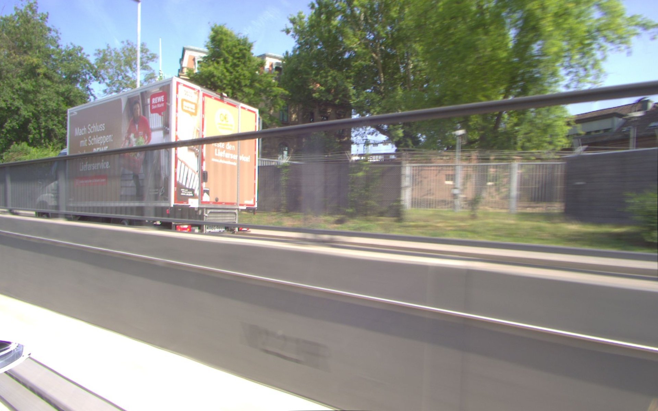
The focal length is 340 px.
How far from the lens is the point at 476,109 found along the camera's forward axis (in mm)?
2137

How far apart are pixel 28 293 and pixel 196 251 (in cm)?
455

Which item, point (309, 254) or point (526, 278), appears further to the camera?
point (526, 278)

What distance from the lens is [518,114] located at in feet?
6.81

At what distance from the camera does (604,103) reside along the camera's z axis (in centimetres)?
184

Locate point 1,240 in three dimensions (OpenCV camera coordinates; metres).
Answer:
(-6.25, 0.53, 6.42)

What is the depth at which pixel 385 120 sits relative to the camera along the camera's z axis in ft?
8.05

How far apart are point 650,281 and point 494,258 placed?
7.46 ft

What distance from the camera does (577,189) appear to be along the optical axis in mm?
10256

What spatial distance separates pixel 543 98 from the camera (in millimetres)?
1920

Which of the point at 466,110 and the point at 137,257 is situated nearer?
the point at 466,110

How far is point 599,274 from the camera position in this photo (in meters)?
5.71

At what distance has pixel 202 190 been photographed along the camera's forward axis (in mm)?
3630

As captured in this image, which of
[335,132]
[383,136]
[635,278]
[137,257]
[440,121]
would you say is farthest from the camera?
[635,278]

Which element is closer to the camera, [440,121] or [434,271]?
[440,121]

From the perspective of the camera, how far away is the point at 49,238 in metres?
5.19

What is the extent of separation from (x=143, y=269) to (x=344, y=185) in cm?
894

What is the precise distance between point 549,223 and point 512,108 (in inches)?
387

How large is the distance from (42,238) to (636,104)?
712cm

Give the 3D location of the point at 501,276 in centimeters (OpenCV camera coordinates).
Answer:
(261, 94, 508)

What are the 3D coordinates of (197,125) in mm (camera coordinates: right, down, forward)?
(-2321, -1461, 5902)

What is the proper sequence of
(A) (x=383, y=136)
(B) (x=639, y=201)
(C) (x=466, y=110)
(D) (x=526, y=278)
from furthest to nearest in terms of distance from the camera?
1. (B) (x=639, y=201)
2. (D) (x=526, y=278)
3. (A) (x=383, y=136)
4. (C) (x=466, y=110)

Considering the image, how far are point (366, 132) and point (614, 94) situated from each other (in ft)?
4.83
